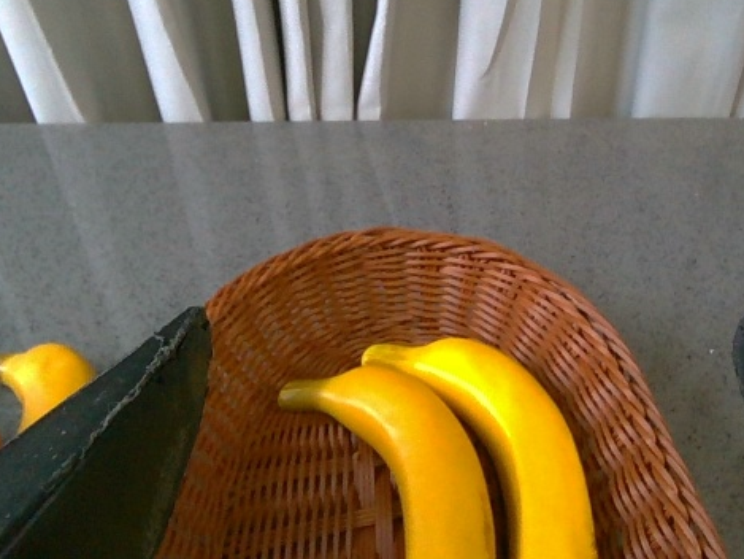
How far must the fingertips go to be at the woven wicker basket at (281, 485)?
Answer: 26.1 centimetres
